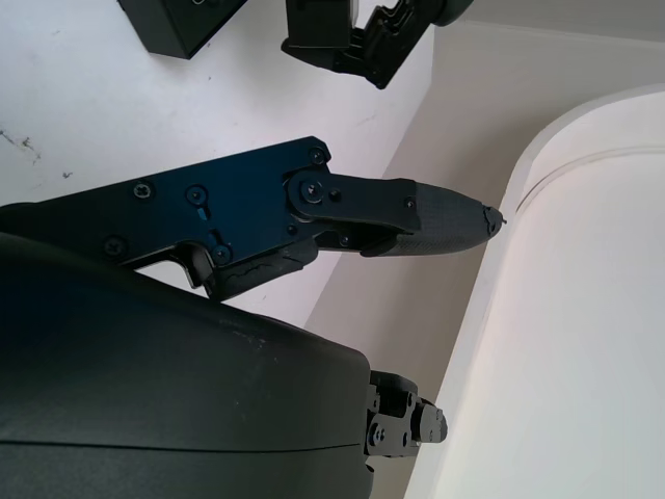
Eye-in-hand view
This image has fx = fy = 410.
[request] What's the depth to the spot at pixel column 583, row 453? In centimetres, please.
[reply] 63.6
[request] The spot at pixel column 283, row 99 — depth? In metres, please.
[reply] 0.457
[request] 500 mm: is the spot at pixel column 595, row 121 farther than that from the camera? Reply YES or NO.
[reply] YES
